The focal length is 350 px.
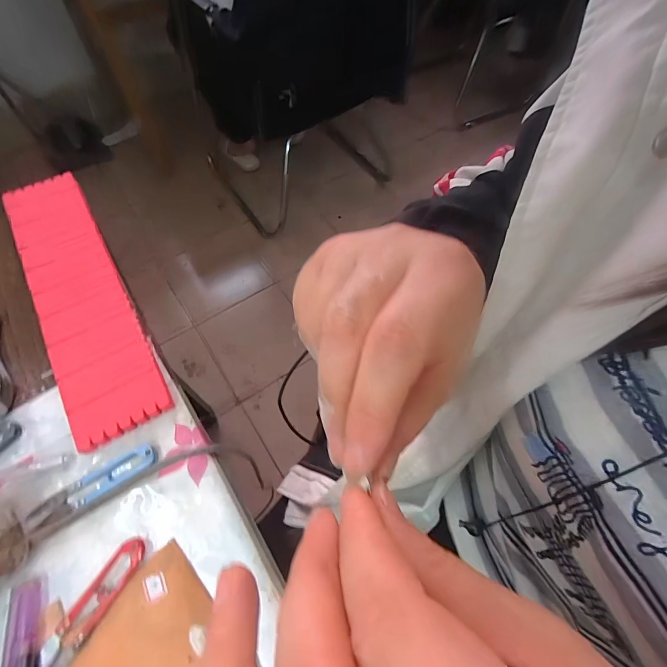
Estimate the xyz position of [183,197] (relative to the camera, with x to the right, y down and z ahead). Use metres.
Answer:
(-0.578, -0.519, 1.308)

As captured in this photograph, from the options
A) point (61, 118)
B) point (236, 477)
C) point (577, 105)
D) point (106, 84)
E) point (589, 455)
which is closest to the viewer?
point (577, 105)

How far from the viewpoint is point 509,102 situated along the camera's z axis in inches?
61.80

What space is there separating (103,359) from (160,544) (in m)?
0.17

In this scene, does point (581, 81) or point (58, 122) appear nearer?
point (581, 81)

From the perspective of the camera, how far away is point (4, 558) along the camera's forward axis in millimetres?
229

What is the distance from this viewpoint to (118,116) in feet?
4.00

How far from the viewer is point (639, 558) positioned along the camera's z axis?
0.18 metres

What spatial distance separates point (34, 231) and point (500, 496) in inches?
20.67

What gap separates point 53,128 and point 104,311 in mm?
1440

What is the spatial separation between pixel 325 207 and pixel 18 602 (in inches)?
56.37

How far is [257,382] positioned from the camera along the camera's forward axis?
3.280 feet

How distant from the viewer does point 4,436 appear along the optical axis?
0.28 meters

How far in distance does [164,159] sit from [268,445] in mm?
1050

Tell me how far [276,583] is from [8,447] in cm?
25.0

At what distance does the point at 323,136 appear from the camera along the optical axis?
137.4cm

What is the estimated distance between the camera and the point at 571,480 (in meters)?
0.20

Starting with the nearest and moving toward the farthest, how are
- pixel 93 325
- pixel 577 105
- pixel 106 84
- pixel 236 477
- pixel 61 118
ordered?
1. pixel 577 105
2. pixel 93 325
3. pixel 236 477
4. pixel 106 84
5. pixel 61 118

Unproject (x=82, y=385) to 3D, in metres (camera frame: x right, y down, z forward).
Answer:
(-0.222, 0.046, 0.297)

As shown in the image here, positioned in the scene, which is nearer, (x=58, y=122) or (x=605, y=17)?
(x=605, y=17)

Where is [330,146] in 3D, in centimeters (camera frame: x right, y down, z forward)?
(-1.8, -74.9, 140.5)

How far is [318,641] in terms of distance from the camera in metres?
0.07

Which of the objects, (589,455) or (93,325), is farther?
(93,325)
